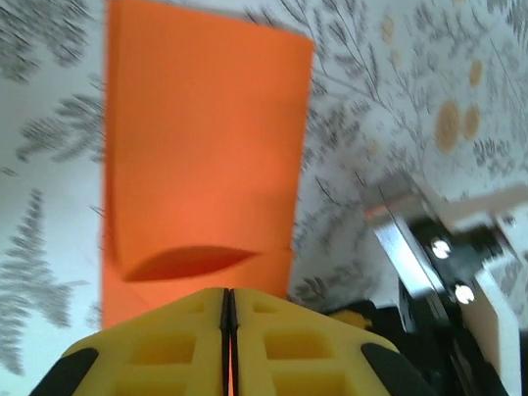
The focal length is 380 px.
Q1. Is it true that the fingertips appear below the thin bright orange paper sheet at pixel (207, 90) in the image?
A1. yes

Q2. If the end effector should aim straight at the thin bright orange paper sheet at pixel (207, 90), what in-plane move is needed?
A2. 8 millimetres to the left and 33 millimetres up

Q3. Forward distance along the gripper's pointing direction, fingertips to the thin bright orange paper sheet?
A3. 77 millimetres

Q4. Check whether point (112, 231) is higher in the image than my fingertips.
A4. yes

